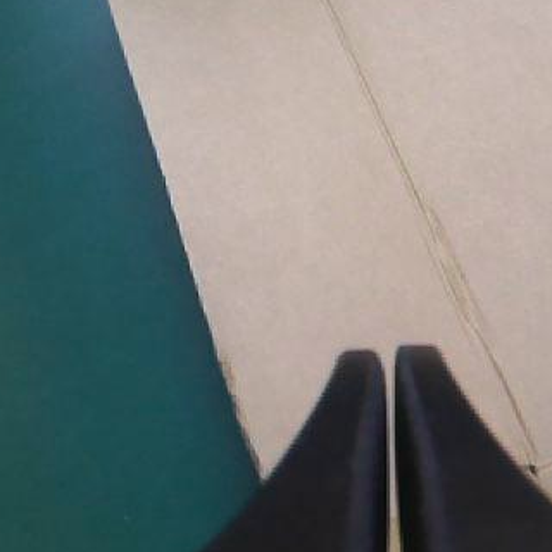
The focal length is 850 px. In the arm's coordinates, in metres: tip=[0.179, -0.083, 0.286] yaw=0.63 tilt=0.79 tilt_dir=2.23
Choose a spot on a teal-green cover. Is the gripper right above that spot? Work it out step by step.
Teal-green cover: at (38, 449)
Spot straight below the gripper: (405, 513)
Offset right in the picture ≈ -0.142 m
Offset up in the picture ≈ 0.027 m
Picture right, in the arm's axes = (cos(yaw), sin(yaw)) = (cos(0.63), sin(0.63)) = (0.808, 0.589)
Picture up, in the arm's axes = (-sin(yaw), cos(yaw)) = (-0.589, 0.808)
Move = offset right * picture right + offset up * picture up = -0.142 * (0.808, 0.589) + 0.027 * (-0.589, 0.808) = (-0.131, -0.062) m
New position = tip + move = (0.179, -0.083) + (-0.131, -0.062) = (0.048, -0.145) m
Distance to move = sqrt((-0.131)^2 + (-0.062)^2) = 0.145 m
Lined up (within 0.02 m)? 0.145 >= 0.02, so no
